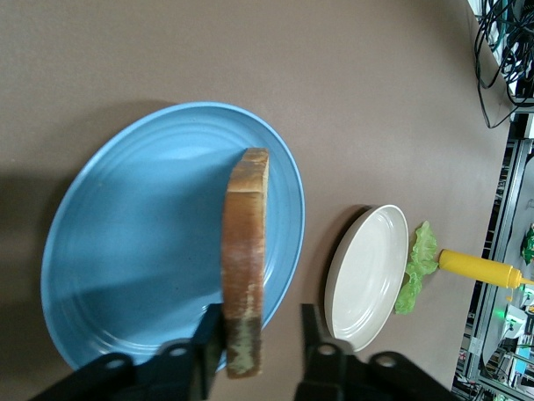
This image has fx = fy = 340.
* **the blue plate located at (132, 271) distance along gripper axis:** 0.05 m
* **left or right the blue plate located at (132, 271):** left
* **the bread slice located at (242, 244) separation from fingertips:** 0.05 m
